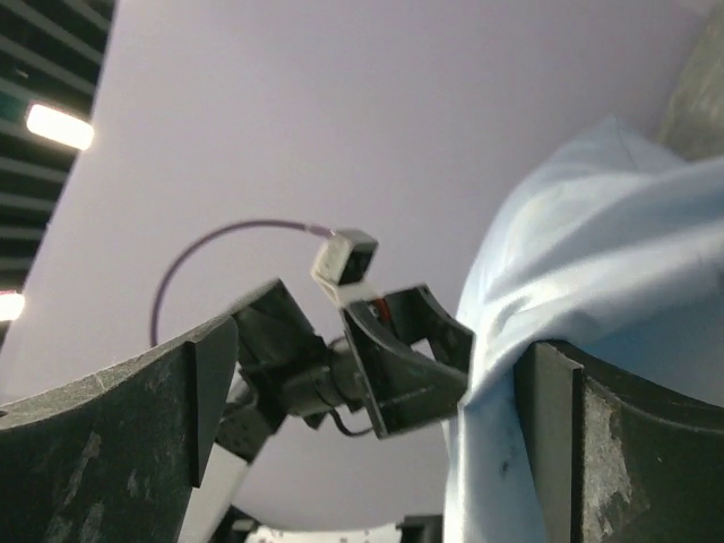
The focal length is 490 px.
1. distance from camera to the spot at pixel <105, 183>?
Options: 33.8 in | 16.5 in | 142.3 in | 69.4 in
33.8 in
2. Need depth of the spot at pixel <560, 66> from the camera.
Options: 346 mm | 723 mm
723 mm
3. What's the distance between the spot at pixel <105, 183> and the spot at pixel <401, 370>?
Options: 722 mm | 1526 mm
722 mm
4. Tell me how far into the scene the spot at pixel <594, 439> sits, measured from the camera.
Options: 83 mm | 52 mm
83 mm
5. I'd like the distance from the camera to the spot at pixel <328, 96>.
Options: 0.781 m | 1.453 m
0.781 m
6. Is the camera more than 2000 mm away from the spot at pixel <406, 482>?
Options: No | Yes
No
